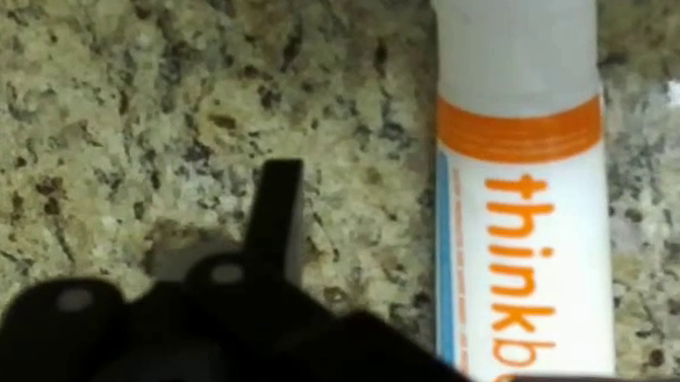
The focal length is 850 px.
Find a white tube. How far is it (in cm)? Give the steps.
Location: (521, 161)
Edges: (437, 166), (603, 160)
Apparent span = sqrt((603 - 437)^2 + (166 - 160)^2) = 166 px
Real span: about 3.7 cm
Distance from the camera = focal length * real span / apparent span = 850 * 3.7 / 166 = 18.9 cm
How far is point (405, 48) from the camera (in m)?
0.214
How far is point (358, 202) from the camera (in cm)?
23.1
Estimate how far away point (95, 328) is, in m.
0.101
